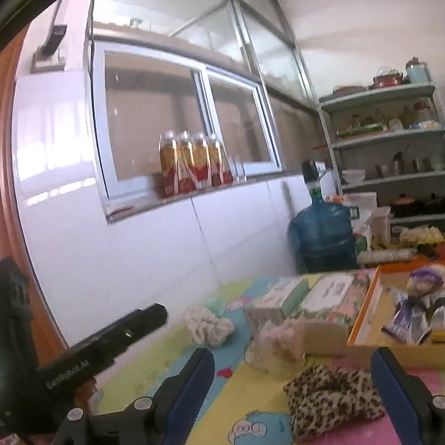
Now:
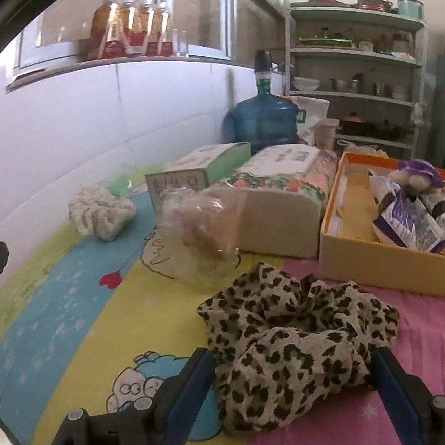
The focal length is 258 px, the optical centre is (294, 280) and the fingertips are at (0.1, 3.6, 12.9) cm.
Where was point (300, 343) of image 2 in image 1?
[328, 396]
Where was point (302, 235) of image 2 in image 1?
[339, 344]
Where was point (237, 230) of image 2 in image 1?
[302, 345]
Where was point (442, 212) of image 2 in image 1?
[436, 308]
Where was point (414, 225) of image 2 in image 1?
[412, 324]
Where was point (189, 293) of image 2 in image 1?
[277, 379]
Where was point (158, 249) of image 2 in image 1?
[255, 353]
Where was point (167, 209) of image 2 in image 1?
[262, 335]
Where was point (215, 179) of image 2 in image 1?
[287, 313]
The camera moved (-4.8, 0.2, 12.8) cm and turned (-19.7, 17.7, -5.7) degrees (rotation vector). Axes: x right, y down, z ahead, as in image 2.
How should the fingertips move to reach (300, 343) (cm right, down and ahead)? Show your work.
Match in image 1: (328, 396)
Lens distortion: large, but it mostly cancels out here
Without the rotation = (328, 396) rotated by (19.7, -17.7, 5.7) degrees = (241, 299)
Parallax in x = 241 - 300 = -59 px
Pixels from centre = 241 - 294 = -53 px
Depth = (focal length × move right - pixels from centre × move ahead) / parallax = (258 × (-4.8) - (-53) × 12.8) / (-59) = (-1238.4 - (-678.4)) / (-59) = -560 / (-59) = 9.5 cm
Right of the camera = (x - centre x) × depth / focal length = (300 - 294) × 9.5 / 258 = 0.2 cm
Down from the camera = (y - centre y) × depth / focal length = (343 - 280) × 9.5 / 258 = 2.3 cm
From the fingertips = (right, down, depth) - fingertips = (0.2, 2.3, 9.5) - (0.1, 3.6, 12.9) = (0.1, -1.3, -3.4) cm
Would the fingertips close on that exact spot? no
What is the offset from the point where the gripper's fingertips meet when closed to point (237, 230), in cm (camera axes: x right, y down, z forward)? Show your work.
Match in image 1: (302, 345)
Lens distortion: too large to triangulate
Depth by eye ≈ 15.7 cm
Right of the camera = (x - centre x) × depth / focal length = (237 - 294) × 15.7 / 258 = -3.5 cm
Down from the camera = (y - centre y) × depth / focal length = (230 - 280) × 15.7 / 258 = -3.0 cm
From the fingertips = (right, down, depth) - fingertips = (-3.5, -3.0, 15.7) - (0.1, 3.6, 12.9) = (-3.6, -6.6, 2.8) cm
Would the fingertips close on that exact spot? no
